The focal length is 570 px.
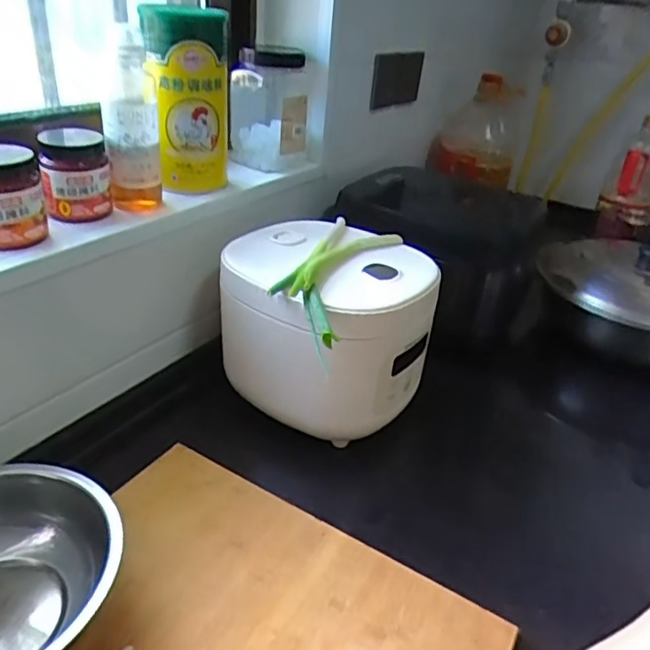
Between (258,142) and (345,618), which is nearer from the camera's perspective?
(345,618)

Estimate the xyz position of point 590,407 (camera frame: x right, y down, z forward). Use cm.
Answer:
(41.1, 12.7, 88.1)

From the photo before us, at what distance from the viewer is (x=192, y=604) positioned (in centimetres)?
47.6

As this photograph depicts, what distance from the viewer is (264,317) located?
0.601 meters

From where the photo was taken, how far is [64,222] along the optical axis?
23.99 inches

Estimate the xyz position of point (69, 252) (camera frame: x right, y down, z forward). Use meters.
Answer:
(-0.258, -0.073, 0.574)

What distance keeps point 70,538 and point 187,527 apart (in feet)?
0.343

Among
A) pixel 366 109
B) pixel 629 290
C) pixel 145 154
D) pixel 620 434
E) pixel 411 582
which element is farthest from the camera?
pixel 366 109

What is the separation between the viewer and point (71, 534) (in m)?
0.483

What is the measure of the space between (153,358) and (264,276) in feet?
0.584

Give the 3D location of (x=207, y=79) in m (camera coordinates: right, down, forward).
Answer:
(-0.138, -0.287, 0.665)

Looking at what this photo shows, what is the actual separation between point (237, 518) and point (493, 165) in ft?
3.144

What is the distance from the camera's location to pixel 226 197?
76.7 centimetres

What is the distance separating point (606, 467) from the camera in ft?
2.890

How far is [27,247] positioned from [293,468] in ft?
1.372

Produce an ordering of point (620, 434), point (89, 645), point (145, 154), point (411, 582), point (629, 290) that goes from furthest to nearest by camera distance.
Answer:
point (620, 434) → point (629, 290) → point (145, 154) → point (411, 582) → point (89, 645)

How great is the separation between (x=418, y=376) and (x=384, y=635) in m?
0.278

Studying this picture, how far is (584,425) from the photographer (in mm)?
893

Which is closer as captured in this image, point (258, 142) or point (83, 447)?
point (83, 447)

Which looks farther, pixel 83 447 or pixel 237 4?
pixel 237 4

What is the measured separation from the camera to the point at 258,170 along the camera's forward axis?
2.793 feet

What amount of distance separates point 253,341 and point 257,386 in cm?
6.0

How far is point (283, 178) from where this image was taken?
846 mm
